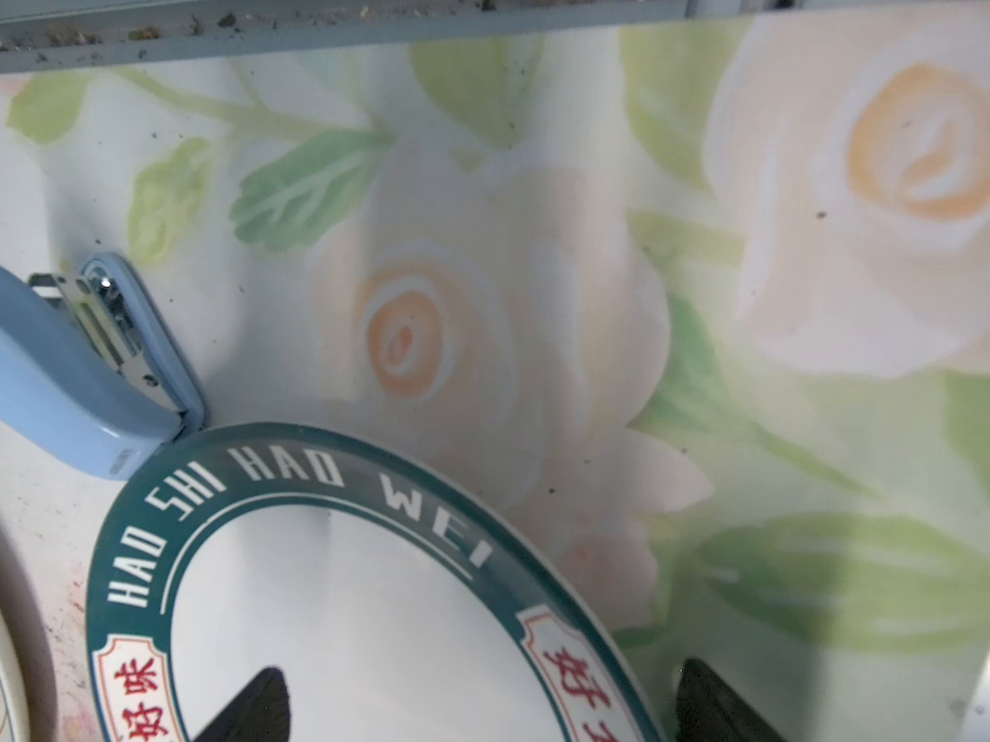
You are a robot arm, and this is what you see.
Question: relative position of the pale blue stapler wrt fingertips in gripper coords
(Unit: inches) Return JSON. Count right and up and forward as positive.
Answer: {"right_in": -3.9, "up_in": 1.9, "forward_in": 1.7}

